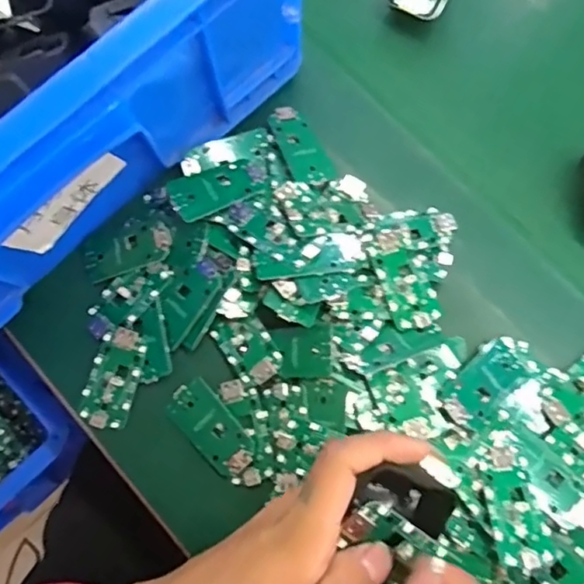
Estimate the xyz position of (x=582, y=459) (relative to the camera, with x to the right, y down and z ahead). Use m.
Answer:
(0.173, 0.100, 0.342)

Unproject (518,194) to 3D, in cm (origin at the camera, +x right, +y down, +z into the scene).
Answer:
(16.7, -7.2, 42.5)

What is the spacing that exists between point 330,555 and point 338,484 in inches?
1.18

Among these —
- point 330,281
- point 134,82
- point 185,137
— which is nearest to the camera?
point 134,82

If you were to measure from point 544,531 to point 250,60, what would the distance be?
33.1 cm

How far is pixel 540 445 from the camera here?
1.131 ft

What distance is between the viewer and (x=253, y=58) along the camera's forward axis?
0.369 m

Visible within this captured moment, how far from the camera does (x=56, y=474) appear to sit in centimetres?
63.9

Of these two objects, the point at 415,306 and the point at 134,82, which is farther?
the point at 415,306

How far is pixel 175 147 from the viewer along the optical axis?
0.394m

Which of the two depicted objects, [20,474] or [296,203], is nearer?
[296,203]

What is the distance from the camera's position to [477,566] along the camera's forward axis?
33.2 cm

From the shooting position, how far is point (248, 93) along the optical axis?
0.395 metres

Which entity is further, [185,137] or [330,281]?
[185,137]

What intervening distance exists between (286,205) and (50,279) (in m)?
0.173

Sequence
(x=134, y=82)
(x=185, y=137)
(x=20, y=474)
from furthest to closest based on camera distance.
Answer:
1. (x=20, y=474)
2. (x=185, y=137)
3. (x=134, y=82)

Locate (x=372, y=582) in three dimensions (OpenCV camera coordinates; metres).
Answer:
(0.035, 0.126, 0.249)

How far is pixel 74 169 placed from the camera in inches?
11.62

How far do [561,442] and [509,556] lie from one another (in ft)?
0.257

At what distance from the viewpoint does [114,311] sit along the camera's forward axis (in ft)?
1.245

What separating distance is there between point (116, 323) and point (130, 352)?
0.072ft

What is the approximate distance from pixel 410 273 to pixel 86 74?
0.711 ft

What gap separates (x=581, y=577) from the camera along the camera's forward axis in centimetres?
31.8
